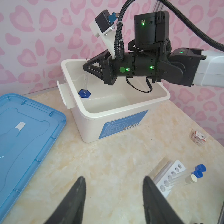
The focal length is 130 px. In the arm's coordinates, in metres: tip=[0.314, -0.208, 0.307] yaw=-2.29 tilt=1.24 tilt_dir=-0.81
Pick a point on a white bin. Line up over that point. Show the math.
White bin: pixel (86, 124)
Where the gripper would land: (79, 223)
Gap right in the picture ≈ -0.023 m (measured parallel to the ground, though from here the point appears right of the landing spot)
Gap up in the picture ≈ 0.182 m
Picture right, in the arm's axes = (cos(yaw), sin(yaw)) = (cos(-2.29), sin(-2.29)) = (-0.659, -0.752)
Picture up, in the arm's axes = (-sin(yaw), cos(yaw)) = (0.752, -0.659)
Move = gap right × picture right + gap up × picture up = -0.023 × (-0.659, -0.752) + 0.182 × (0.752, -0.659) = (0.152, -0.103) m
New position = tip + move = (0.314, -0.208) + (0.152, -0.103) = (0.466, -0.311) m
Distance to move = √(0.152² + (-0.103)²) = 0.184 m
Lined up already (within 0.02 m)? 0.184 ≥ 0.02, so no
